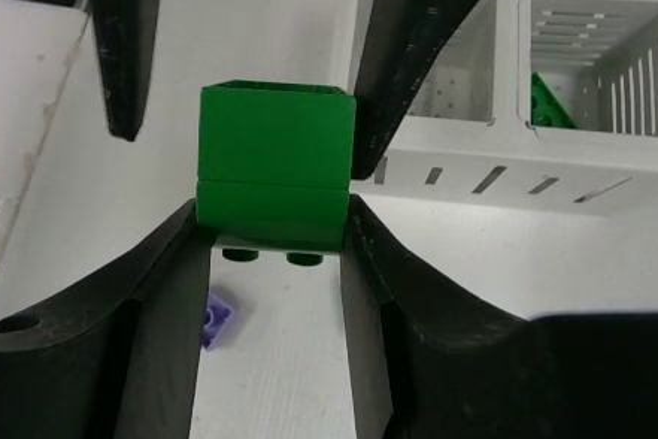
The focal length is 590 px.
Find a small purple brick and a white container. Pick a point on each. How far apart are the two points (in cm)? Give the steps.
Small purple brick: pixel (220, 314), depth ≈ 39.1 cm
White container: pixel (613, 42), depth ≈ 35.1 cm
Offset across the image ≈ 29.8 cm
Depth offset = 39.1 - 35.1 = 4.0 cm
Straight-line distance = √(offset across the image² + depth offset²) = √(29.8² + 4.0²) = 30.1 cm
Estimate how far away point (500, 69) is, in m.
0.30
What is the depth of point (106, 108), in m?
0.13
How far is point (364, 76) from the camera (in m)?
0.14
